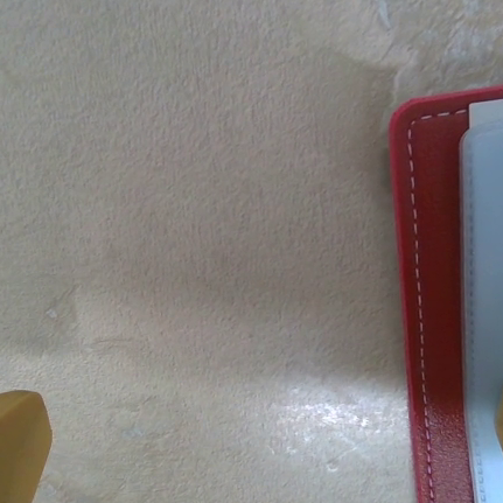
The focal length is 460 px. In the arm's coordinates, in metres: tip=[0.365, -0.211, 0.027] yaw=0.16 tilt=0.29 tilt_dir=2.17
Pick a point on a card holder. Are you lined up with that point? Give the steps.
Card holder: at (434, 314)
Spot straight below the gripper: (273, 380)
Error right in the picture ≈ 0.034 m
Error up in the picture ≈ 0.019 m
Picture right, in the arm's axes = (cos(yaw), sin(yaw)) = (cos(0.16), sin(0.16)) = (0.987, 0.159)
Picture up, in the arm's axes = (-sin(yaw), cos(yaw)) = (-0.159, 0.987)
Move = error right × picture right + error up × picture up = 0.034 × (0.987, 0.159) + 0.019 × (-0.159, 0.987) = (0.031, 0.024) m
Goal = tip + move = (0.365, -0.211) + (0.031, 0.024) = (0.396, -0.187) m
Length of the move = √(0.031² + 0.024²) = 0.039 m
Lined up (within 0.02 m)? 0.039 ≥ 0.02, so no
